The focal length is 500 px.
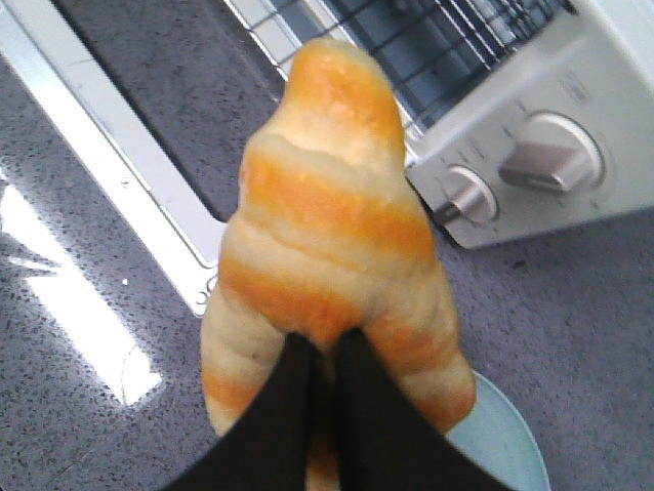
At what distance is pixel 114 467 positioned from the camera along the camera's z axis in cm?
27.1

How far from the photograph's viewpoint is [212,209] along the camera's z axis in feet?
1.020

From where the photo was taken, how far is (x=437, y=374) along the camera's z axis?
122 millimetres

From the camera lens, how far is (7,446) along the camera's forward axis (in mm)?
262

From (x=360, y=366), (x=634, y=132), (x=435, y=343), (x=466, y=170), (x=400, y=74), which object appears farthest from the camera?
(x=400, y=74)

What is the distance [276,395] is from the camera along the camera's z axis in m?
0.086

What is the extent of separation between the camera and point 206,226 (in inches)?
11.08

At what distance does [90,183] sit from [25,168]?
35 millimetres

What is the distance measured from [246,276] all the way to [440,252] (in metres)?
0.261

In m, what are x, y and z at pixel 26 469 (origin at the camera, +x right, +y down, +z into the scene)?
(-0.154, 0.115, 0.263)

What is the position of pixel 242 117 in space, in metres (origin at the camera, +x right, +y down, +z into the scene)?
(-0.055, -0.084, 0.328)

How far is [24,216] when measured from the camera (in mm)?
275

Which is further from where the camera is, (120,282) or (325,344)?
(120,282)

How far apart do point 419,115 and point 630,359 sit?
0.241m

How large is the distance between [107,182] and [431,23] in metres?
0.224

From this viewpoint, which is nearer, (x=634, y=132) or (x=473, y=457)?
(x=634, y=132)

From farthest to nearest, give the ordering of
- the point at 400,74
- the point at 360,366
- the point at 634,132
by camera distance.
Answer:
the point at 400,74 → the point at 634,132 → the point at 360,366

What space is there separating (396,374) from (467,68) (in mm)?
267

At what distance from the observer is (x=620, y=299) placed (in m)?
0.376

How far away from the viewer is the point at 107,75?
31.2 cm

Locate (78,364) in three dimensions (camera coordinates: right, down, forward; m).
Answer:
(-0.133, 0.064, 0.274)

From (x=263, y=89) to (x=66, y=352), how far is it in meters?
0.198

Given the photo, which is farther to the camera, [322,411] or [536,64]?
[536,64]
